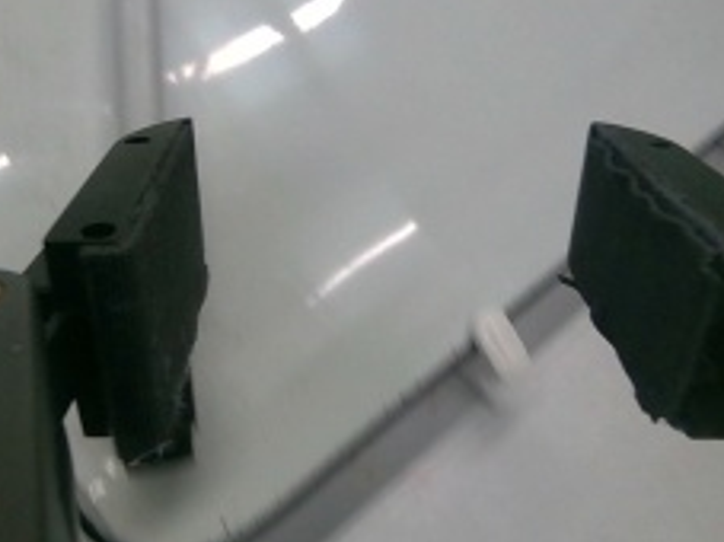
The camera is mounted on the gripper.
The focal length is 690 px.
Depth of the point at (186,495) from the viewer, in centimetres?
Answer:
16.7 cm.
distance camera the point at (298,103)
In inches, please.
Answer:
7.2 in.
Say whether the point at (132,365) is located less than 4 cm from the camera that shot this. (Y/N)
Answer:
N.
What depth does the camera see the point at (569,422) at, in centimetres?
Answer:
22.7 cm.
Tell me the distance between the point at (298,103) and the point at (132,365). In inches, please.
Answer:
4.5 in.
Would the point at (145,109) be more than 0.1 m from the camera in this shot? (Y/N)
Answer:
Y.
